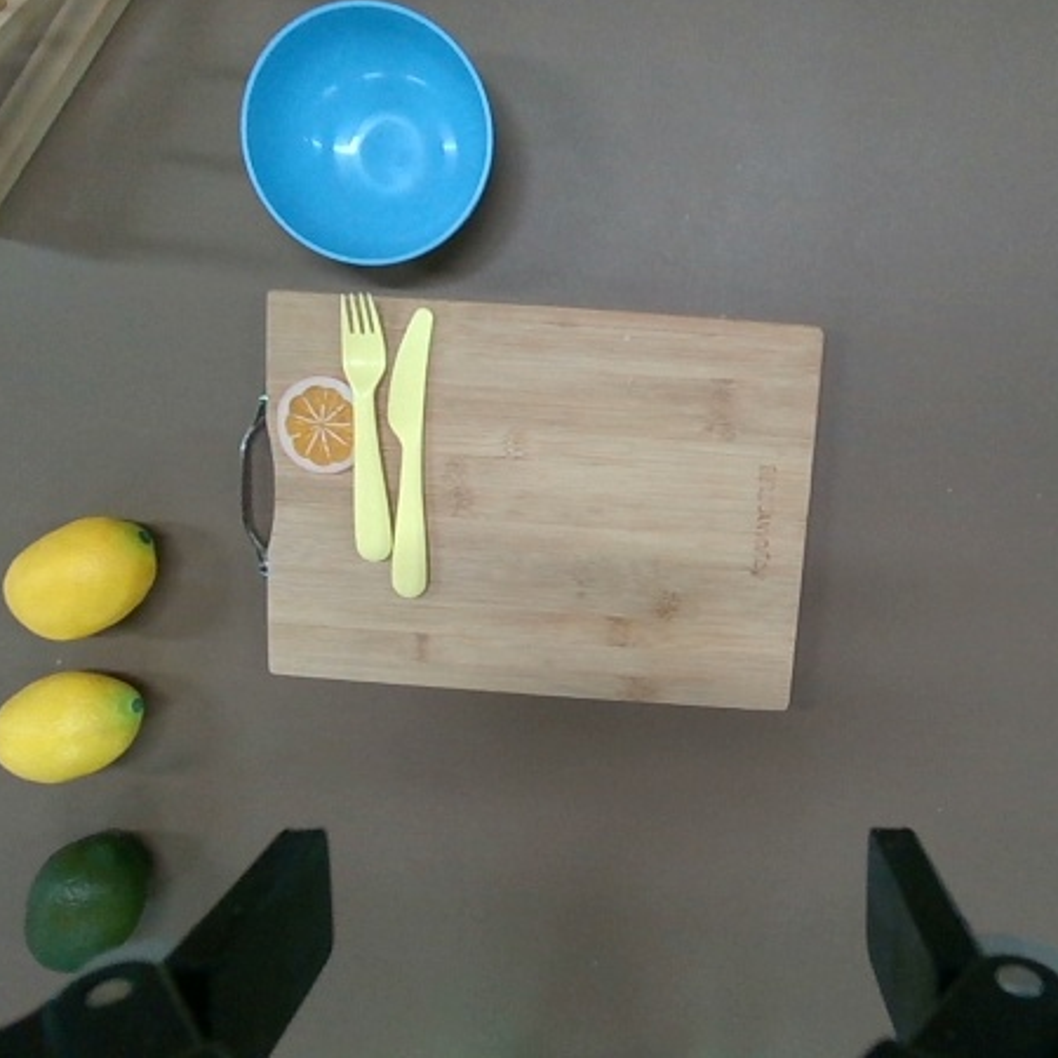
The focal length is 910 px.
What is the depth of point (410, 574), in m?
0.554
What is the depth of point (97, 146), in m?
0.530
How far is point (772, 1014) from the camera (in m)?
0.616
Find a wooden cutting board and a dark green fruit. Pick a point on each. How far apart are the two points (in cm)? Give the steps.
Wooden cutting board: at (621, 457), depth ≈ 54.3 cm
Dark green fruit: at (90, 892), depth ≈ 55.2 cm
Gap across the image ≈ 42.0 cm
Depth gap = 55.2 − 54.3 = 0.9 cm
Straight-line distance = √(gap across the image² + depth gap²) = √(42.0² + 0.9²) = 42.0 cm
